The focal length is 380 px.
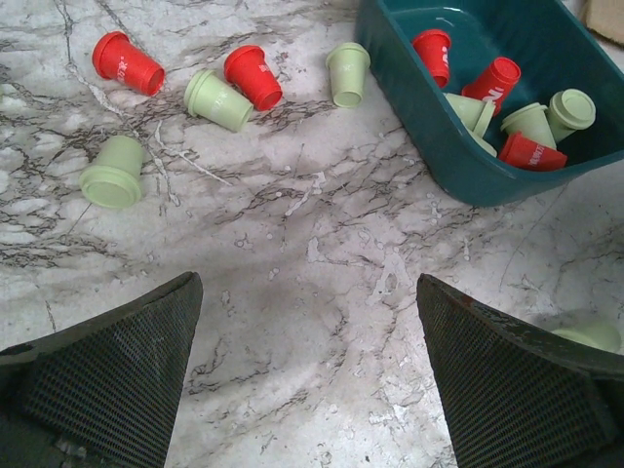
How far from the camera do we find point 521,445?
74mm

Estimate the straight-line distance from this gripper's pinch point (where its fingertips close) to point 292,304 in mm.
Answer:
102

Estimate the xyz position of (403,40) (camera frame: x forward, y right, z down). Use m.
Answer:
(0.269, 0.065, -0.138)

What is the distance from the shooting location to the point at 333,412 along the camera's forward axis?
0.738 feet

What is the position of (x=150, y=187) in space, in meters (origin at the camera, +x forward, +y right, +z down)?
(0.267, -0.113, -0.034)

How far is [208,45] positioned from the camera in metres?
0.329

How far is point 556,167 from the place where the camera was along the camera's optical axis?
28.1 cm

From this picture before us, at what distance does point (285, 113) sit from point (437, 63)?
13.5 centimetres

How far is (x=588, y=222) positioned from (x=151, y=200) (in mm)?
342

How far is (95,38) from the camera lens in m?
0.314

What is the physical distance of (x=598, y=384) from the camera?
0.052 metres

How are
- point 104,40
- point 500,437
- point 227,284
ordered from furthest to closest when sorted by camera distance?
point 104,40
point 227,284
point 500,437

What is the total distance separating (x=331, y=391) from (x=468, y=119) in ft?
0.746

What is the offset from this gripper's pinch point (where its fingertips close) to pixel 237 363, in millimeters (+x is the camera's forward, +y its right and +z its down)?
(79, -38, 59)

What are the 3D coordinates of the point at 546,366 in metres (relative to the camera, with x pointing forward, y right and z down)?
(0.065, 0.040, 0.022)

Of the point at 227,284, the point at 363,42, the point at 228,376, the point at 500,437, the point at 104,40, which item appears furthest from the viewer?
the point at 363,42

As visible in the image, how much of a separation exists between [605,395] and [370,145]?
0.904 feet

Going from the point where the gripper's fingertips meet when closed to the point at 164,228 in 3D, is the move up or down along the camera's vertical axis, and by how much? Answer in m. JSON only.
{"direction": "up", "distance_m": 0.023}

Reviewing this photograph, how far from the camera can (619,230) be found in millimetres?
313

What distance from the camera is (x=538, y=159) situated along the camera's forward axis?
28.2 cm

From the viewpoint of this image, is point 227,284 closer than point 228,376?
No

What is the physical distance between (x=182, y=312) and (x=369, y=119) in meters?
0.245

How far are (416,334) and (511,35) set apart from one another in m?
0.302

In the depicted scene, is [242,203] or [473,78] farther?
[473,78]

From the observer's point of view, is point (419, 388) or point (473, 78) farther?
point (473, 78)

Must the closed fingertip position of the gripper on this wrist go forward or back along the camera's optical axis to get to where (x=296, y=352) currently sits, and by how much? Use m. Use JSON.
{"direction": "forward", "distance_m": 0.086}

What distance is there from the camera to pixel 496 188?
25.7cm
